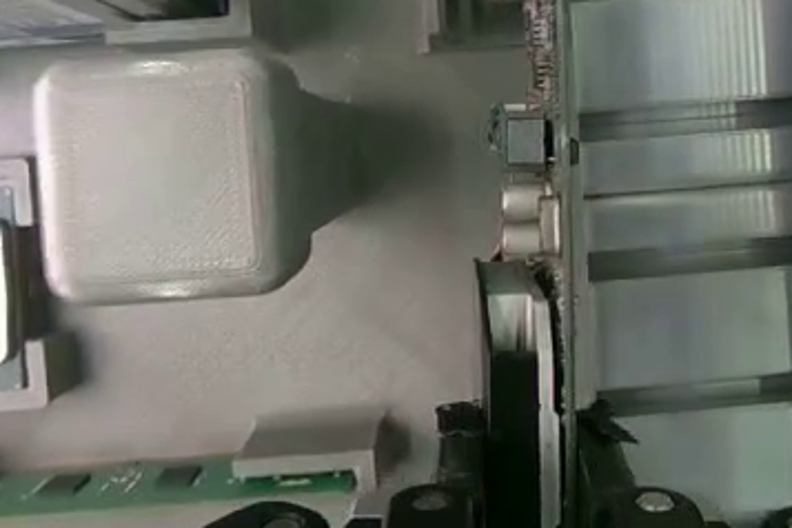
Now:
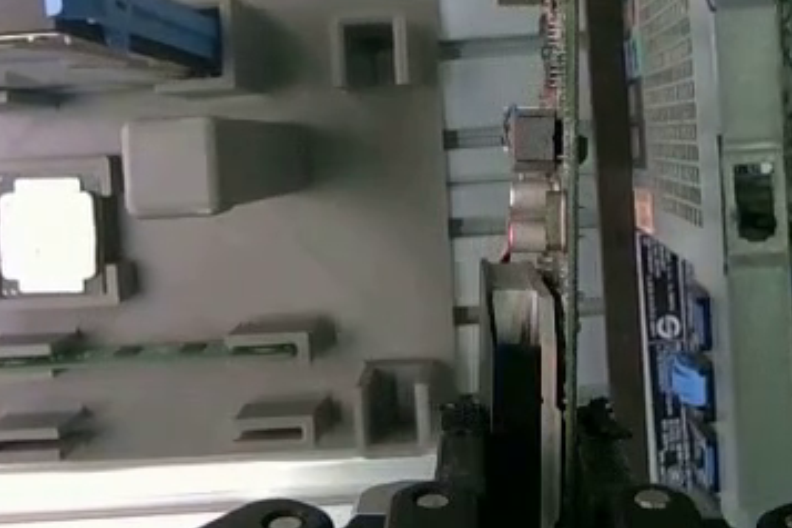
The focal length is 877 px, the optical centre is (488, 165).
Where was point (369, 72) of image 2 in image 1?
[470, 15]
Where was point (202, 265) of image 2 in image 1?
[189, 335]
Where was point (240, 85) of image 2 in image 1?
[258, 33]
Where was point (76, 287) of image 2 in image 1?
out of view
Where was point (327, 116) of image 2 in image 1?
[392, 91]
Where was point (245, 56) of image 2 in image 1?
out of view
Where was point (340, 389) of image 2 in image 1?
out of view
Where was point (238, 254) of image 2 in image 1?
[248, 316]
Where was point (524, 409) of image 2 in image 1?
on the gripper
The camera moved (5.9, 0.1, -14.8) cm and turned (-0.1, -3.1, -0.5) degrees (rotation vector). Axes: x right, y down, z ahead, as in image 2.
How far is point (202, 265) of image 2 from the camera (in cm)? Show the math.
Match in image 1: (189, 335)
Lens distortion: small
Corrected for the turn = (189, 335) rotated by (0.1, 3.1, 0.5) degrees = (240, 328)
Parallax in y = 328 - 265 = 63 px
Pixels from centre = 328 - 165 = 163 px
Depth = (focal length × move down - pixels from centre × move ahead) / parallax = (877 × 0.1 - 163 × (-14.8)) / 63 = (87.7 - (-2412.4)) / 63 = 2500.1 / 63 = 39.7 cm
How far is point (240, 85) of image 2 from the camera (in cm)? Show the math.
Match in image 1: (258, 33)
Lens distortion: small
Corrected for the turn = (258, 33) rotated by (0.1, 3.1, 0.5) degrees = (309, 31)
Parallax in x = 309 - 240 = 69 px
Pixels from centre = 309 - 488 = -179 px
Depth = (focal length × move right - pixels from centre × move ahead) / parallax = (877 × 5.9 - (-179) × (-14.8)) / 69 = (5174.3 - 2649.2) / 69 = 2525.1 / 69 = 36.6 cm
